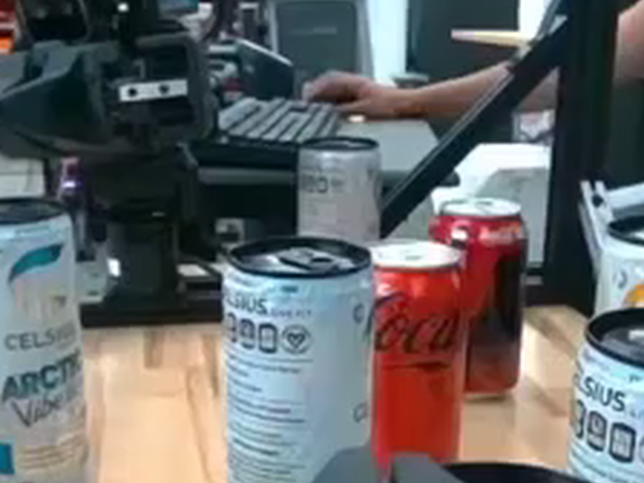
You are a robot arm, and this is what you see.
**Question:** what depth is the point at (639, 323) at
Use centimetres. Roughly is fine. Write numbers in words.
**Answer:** Twenty-seven centimetres.

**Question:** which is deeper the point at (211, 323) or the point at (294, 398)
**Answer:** The point at (211, 323).

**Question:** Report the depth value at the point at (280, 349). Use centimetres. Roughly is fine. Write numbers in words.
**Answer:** Thirty-three centimetres.

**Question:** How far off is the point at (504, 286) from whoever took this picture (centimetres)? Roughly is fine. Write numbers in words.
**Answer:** Sixty centimetres.

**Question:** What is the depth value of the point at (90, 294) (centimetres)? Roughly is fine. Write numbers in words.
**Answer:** Seventy-six centimetres.

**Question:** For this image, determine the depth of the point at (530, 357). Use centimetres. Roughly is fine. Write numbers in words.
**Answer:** Sixty-eight centimetres.

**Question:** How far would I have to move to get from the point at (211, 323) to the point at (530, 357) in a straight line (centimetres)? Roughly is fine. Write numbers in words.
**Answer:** Twenty-five centimetres.

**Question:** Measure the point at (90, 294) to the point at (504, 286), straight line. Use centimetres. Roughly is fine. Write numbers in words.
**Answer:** Thirty-four centimetres.

